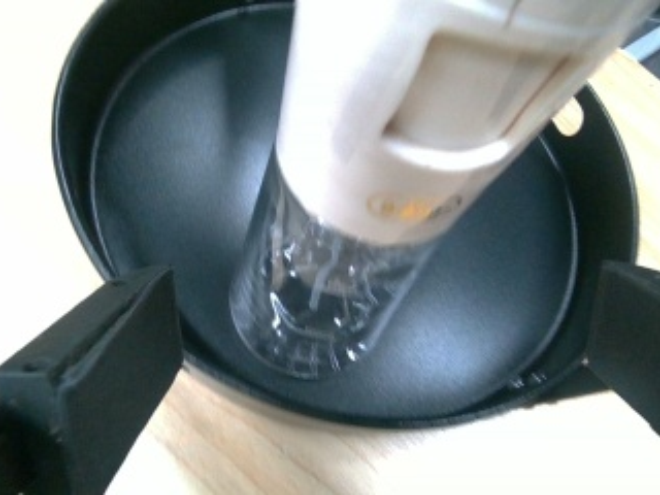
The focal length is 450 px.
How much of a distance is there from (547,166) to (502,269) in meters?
0.082

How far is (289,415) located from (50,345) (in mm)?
123

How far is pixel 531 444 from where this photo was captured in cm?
18.8

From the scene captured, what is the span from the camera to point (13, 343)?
6.41 inches

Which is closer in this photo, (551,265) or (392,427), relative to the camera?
(392,427)

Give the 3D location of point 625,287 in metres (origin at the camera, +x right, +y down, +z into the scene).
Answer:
(0.054, 0.007, 0.080)

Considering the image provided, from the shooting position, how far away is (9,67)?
210mm

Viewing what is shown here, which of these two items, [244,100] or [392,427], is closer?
[392,427]

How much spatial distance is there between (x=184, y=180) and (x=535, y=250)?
0.177m

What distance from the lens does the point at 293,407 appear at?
143 mm

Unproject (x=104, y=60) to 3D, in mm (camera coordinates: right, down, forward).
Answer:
(-98, -81, 196)

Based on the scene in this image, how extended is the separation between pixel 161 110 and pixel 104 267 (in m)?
0.096

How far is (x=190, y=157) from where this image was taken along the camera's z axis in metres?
0.209

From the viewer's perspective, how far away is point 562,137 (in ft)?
0.848

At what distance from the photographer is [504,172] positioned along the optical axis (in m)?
0.251

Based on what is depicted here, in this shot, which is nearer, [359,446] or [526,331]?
[359,446]

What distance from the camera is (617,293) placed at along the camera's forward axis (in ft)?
0.268
